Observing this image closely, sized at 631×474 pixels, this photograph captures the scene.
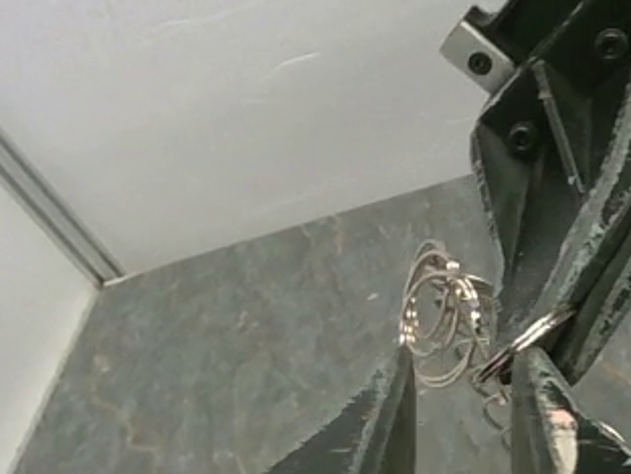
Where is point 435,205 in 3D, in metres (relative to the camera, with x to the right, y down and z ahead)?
(0.126, -0.032, 0.894)

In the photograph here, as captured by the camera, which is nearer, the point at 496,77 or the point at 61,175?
the point at 496,77

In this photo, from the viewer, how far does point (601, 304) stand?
0.148 meters

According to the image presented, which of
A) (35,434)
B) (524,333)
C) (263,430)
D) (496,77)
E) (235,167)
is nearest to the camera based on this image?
(524,333)

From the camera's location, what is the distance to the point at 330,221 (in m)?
0.964

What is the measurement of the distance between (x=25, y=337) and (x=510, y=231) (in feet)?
2.971

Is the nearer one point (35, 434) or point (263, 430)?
point (263, 430)

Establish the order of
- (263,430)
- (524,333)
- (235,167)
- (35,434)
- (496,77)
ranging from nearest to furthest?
1. (524,333)
2. (496,77)
3. (263,430)
4. (35,434)
5. (235,167)

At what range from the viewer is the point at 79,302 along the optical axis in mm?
1090

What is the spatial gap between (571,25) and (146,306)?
86.6 cm

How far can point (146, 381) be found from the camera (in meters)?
0.909

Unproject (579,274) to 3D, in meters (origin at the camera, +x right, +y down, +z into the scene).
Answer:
(0.046, 0.007, 0.147)

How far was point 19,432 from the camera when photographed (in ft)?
3.109

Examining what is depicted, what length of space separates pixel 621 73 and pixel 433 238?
0.671 m

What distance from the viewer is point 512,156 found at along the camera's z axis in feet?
0.660

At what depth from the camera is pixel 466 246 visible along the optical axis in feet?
2.694

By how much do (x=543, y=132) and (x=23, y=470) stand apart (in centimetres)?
81.0

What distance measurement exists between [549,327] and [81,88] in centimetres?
88.5

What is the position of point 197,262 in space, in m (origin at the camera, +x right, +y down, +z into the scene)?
(-0.129, 0.029, 1.032)

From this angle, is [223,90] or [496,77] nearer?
[496,77]

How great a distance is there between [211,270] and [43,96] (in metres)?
0.251

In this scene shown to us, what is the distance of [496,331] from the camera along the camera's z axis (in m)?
0.156

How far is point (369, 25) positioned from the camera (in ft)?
2.829
